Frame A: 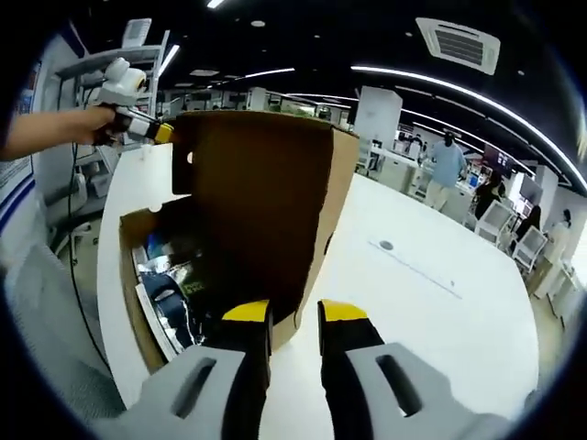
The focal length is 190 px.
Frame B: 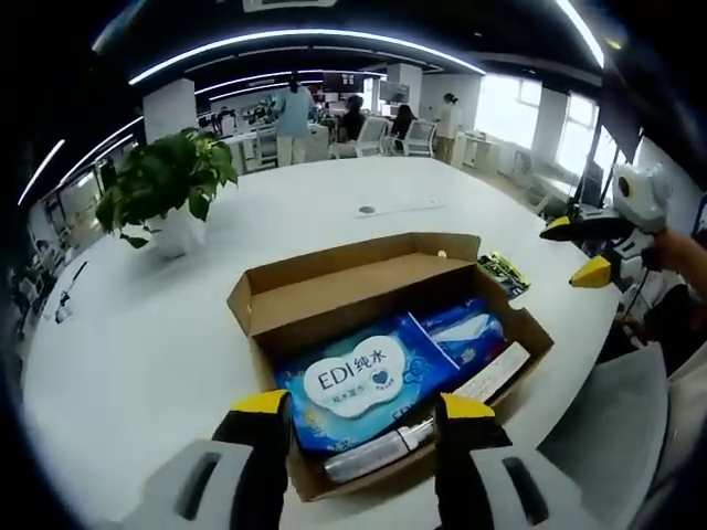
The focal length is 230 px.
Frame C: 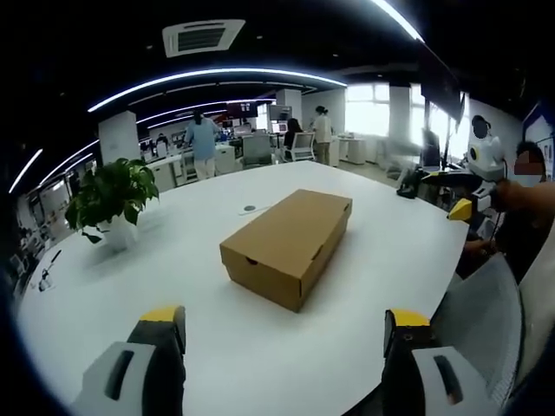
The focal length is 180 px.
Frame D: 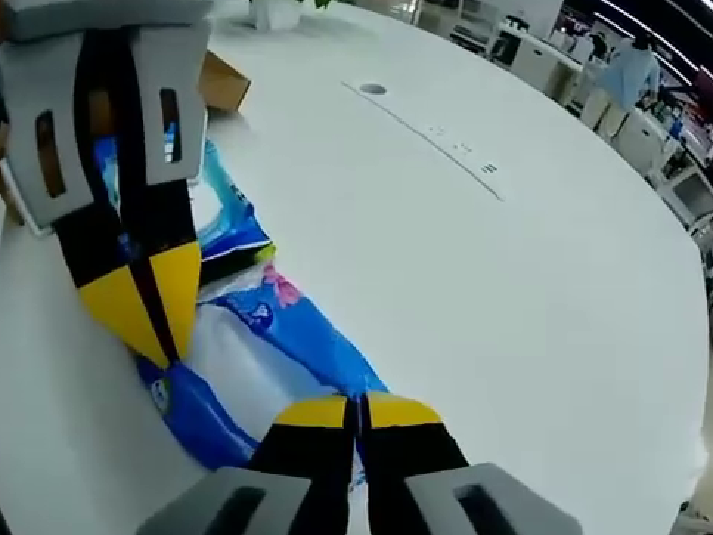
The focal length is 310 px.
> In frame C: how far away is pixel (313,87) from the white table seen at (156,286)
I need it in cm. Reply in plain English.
Roughly 644.8 centimeters.
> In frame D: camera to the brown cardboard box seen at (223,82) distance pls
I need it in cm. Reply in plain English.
That's 25.6 centimeters.
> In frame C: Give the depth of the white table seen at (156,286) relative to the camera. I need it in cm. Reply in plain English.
That's 31.7 centimeters.
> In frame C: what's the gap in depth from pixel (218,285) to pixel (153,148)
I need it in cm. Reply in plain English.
Something like 378.2 centimeters.
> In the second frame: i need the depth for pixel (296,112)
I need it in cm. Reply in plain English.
Maybe 196.3 centimeters.
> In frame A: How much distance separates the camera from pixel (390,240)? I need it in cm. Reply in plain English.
Approximately 47.2 centimeters.
